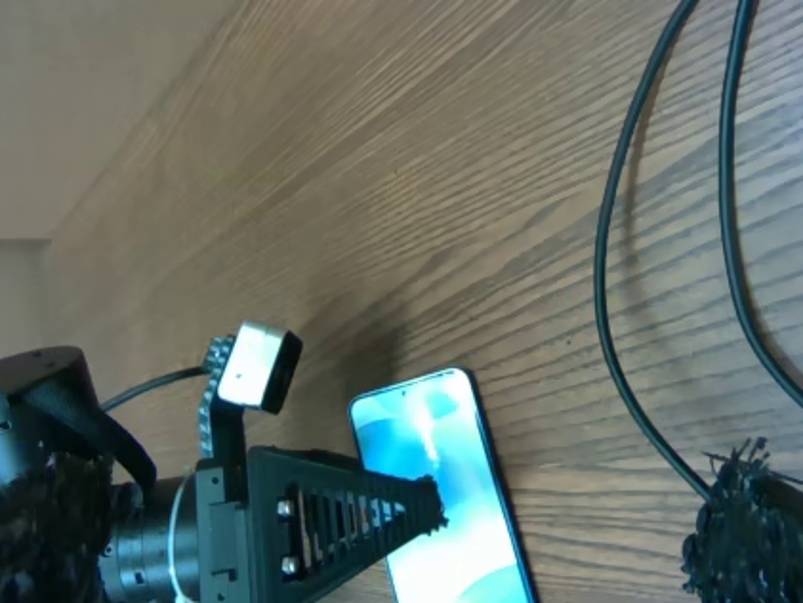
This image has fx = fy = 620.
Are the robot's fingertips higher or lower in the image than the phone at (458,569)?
In the image, the robot's fingertips appear higher than the phone at (458,569).
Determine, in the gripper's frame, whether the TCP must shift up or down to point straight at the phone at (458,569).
The gripper should go down.
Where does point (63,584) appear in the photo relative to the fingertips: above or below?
In the photo, point (63,584) is below the fingertips.
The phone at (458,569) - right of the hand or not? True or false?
true
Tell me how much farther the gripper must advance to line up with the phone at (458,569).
16.3 centimeters ahead.
